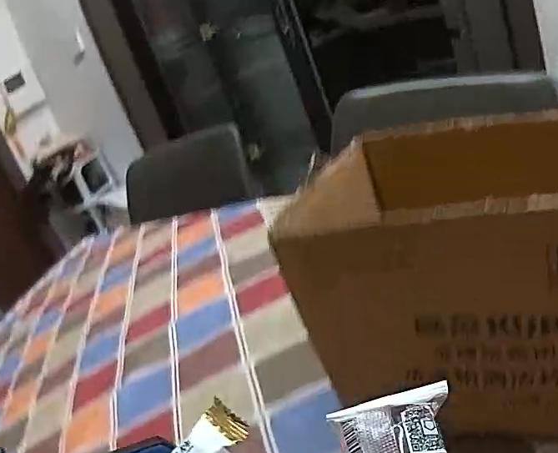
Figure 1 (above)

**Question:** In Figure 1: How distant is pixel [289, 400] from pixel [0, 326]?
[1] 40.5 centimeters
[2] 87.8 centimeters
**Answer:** 2

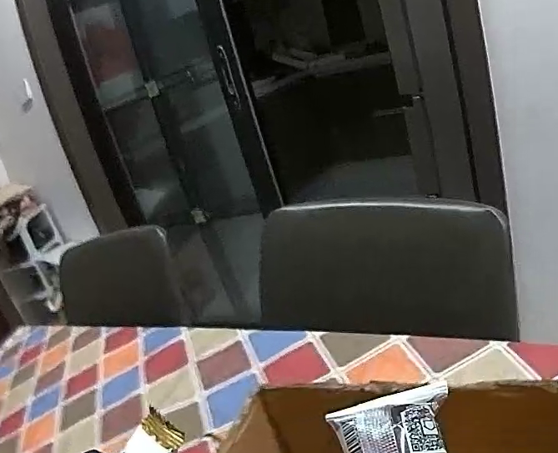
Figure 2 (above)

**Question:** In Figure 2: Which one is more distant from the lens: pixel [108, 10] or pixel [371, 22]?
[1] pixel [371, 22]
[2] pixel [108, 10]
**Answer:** 1

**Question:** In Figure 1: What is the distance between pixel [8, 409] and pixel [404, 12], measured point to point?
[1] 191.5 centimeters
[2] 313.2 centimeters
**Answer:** 2

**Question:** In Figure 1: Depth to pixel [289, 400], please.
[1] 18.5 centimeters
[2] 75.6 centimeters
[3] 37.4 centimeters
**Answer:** 3

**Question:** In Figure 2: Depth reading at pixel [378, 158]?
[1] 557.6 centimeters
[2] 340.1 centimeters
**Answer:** 2

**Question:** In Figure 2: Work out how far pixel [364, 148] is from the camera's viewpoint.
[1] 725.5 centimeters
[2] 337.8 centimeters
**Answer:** 2

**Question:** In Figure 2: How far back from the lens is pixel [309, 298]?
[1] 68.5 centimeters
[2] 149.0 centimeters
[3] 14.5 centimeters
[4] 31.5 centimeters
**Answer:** 1

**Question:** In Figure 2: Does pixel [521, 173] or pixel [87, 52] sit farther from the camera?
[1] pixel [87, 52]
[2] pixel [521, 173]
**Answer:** 1

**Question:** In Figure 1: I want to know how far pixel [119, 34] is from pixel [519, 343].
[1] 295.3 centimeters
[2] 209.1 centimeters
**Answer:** 2

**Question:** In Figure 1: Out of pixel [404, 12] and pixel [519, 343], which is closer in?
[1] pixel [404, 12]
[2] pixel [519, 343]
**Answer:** 2

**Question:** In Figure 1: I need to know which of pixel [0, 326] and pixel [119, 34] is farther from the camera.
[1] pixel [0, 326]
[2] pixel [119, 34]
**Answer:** 2

